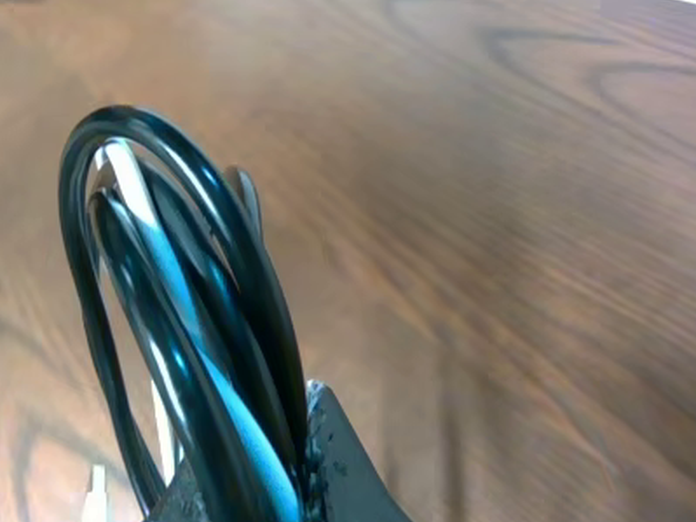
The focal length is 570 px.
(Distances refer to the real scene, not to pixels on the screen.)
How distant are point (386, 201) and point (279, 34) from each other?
0.783ft

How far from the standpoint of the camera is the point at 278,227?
0.41m

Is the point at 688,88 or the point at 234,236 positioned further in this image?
the point at 688,88

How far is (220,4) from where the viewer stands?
584mm

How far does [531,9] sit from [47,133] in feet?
1.49

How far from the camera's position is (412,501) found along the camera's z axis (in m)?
0.30

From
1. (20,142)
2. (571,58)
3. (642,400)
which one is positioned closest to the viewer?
(642,400)

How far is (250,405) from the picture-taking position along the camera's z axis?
0.08 m

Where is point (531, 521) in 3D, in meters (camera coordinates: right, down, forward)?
(0.087, 0.125, 0.292)

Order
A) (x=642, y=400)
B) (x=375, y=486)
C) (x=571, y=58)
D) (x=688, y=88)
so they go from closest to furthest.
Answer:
1. (x=375, y=486)
2. (x=642, y=400)
3. (x=688, y=88)
4. (x=571, y=58)

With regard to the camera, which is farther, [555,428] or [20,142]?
[20,142]

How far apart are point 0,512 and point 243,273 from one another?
13.53 inches

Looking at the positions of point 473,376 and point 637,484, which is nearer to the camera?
point 637,484

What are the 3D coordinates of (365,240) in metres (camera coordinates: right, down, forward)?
(0.010, -0.014, 0.394)

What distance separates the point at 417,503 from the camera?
301 millimetres

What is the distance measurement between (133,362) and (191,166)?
0.30 metres

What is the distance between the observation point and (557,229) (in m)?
0.38

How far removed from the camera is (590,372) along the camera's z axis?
0.33 metres

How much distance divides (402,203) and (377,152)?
5.3cm

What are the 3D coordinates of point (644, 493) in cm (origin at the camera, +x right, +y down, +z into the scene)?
(13.8, 11.0, 29.4)

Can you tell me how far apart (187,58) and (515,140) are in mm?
323

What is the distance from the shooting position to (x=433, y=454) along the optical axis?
314 mm

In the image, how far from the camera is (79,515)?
1.033 ft
